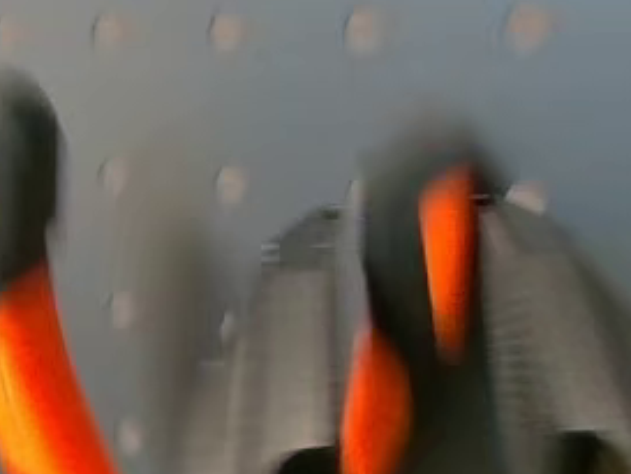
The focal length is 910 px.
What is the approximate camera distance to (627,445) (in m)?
0.084

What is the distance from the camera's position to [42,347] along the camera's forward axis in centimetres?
13.4

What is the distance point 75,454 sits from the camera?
0.445 feet

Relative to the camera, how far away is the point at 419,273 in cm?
13.4

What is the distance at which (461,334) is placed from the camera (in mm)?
136

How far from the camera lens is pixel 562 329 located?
0.099 m

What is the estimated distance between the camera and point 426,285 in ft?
0.439

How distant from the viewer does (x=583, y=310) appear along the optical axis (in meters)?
0.102
